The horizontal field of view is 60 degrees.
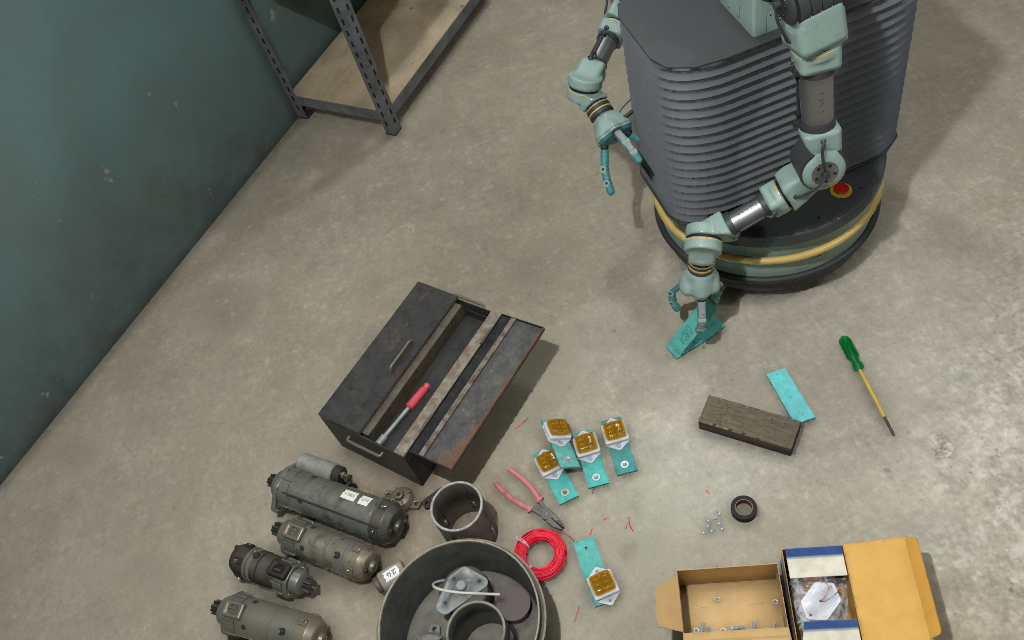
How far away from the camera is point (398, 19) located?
10.066 feet

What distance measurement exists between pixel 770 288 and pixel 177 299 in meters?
1.676

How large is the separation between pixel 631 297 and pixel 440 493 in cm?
72.9

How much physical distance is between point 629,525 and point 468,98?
1563 millimetres

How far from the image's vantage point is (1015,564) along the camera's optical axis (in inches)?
67.48

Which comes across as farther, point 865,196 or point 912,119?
point 912,119

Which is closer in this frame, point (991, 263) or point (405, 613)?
point (405, 613)

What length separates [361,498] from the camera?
6.554 ft

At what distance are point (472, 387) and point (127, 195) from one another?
119.0 cm

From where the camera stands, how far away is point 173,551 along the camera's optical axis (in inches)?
83.76

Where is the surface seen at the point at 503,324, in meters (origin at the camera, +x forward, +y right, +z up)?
(2.129, -0.020, -0.011)

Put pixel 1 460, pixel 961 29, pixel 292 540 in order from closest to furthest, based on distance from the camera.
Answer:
pixel 292 540 → pixel 1 460 → pixel 961 29

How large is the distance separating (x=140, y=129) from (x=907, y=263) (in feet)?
6.718

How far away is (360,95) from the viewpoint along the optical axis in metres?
2.860

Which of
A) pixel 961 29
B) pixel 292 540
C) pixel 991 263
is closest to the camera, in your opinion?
pixel 292 540

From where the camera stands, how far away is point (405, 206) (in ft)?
8.724

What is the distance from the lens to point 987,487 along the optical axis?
1811mm

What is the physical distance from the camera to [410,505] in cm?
205.0

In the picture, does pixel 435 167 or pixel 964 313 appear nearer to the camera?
pixel 964 313

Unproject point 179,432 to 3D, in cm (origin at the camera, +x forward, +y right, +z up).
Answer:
(233.6, -86.9, -29.4)

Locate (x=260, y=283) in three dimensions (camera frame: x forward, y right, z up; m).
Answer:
(2.597, -0.730, 0.106)

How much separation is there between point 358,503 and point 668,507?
68.1 cm

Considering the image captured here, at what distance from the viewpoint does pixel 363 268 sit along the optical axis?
2545 mm
